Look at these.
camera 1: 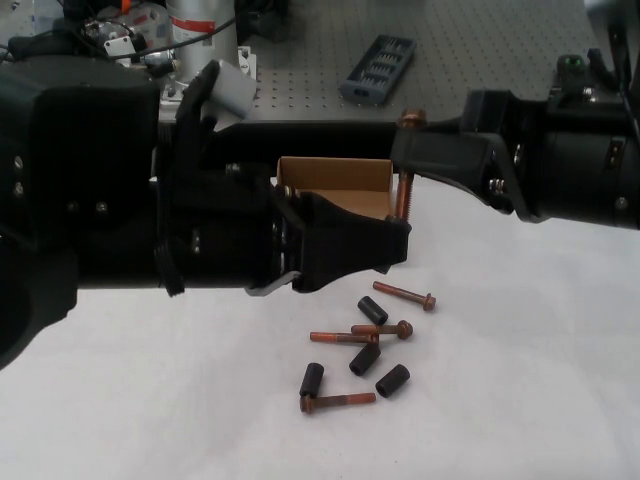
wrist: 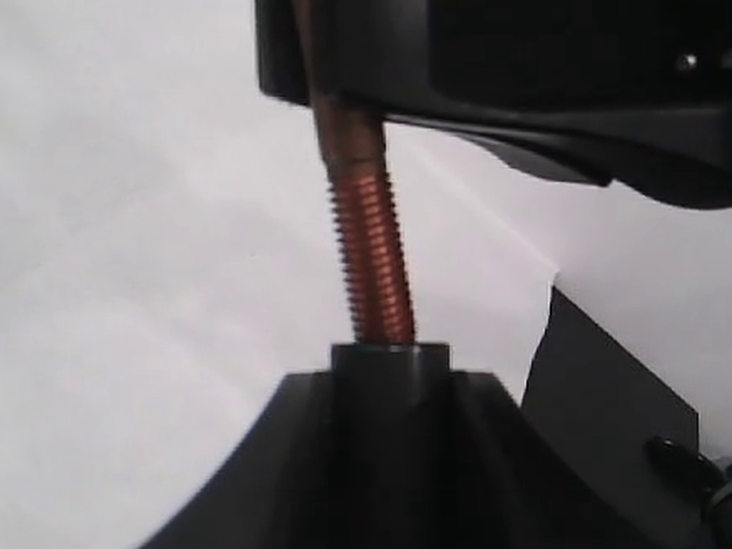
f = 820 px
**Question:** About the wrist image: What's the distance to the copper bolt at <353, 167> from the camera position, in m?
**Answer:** 0.114

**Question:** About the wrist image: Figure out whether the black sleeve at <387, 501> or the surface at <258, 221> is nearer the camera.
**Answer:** black sleeve at <387, 501>

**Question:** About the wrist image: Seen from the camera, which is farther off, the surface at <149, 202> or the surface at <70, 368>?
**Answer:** surface at <149, 202>

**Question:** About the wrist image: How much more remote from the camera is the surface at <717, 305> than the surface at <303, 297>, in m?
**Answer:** 0.163

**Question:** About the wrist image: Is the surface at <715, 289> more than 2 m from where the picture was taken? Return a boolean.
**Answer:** False

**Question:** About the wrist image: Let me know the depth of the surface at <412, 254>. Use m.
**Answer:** 0.662

